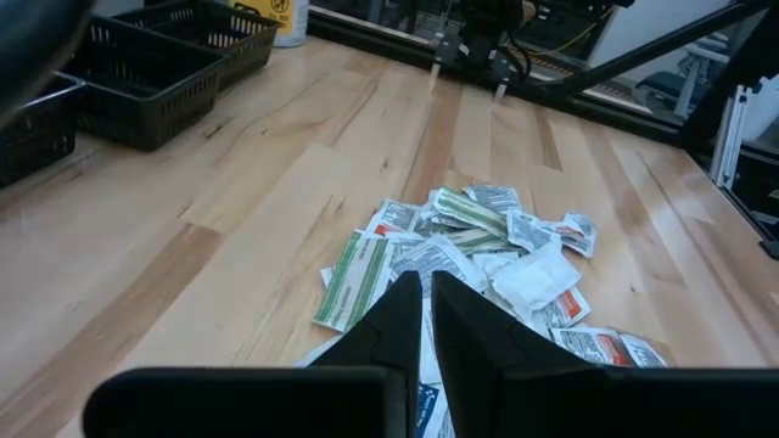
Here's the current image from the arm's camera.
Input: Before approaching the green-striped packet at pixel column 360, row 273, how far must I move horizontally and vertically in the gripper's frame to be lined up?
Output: left by 0.030 metres, down by 0.060 metres
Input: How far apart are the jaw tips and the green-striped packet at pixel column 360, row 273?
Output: 0.143 metres
